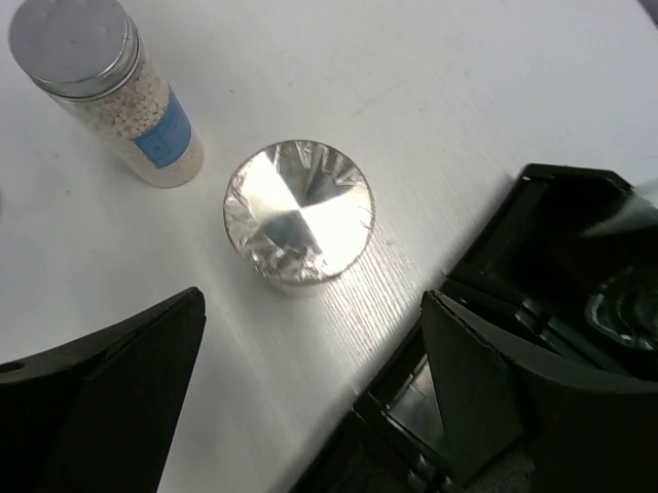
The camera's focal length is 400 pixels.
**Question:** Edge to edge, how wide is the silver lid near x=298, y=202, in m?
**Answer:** 0.067 meters

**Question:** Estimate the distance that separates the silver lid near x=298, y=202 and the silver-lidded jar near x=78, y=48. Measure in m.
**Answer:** 0.132 meters

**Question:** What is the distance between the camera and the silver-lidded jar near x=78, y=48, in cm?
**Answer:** 19.3 centimeters

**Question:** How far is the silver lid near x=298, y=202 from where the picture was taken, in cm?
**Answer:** 18.4 centimeters

